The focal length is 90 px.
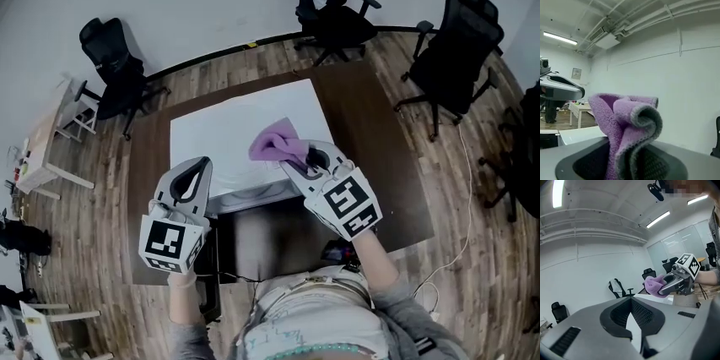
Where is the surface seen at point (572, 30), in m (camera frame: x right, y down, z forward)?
(-2.208, -2.309, 2.929)

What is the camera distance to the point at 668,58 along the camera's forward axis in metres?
1.902

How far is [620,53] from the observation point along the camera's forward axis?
10.268 feet

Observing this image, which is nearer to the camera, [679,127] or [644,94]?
[679,127]

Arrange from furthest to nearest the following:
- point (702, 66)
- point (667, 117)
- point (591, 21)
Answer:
point (591, 21) > point (667, 117) > point (702, 66)

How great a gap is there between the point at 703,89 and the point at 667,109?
0.754m

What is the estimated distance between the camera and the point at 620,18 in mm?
2244

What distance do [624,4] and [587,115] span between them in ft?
14.604

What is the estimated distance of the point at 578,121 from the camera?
2023mm

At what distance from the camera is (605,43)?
3014 millimetres

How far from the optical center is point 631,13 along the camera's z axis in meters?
2.007

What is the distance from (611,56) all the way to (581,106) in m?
2.122

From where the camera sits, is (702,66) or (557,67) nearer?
(702,66)

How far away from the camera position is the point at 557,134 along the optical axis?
0.275 m

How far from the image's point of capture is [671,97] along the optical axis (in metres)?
1.787

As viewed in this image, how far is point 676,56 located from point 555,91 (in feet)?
6.820

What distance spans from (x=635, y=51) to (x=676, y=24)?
1.281 metres

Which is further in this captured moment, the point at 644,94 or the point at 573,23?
the point at 573,23

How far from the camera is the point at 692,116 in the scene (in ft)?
4.769

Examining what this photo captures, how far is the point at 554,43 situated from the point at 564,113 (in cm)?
327.8

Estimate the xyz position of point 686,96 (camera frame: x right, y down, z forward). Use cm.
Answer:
(102.4, 11.0, 158.8)

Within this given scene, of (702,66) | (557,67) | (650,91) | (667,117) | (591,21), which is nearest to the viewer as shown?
(702,66)

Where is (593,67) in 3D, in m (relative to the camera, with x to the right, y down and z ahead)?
(-1.873, -1.157, 4.550)
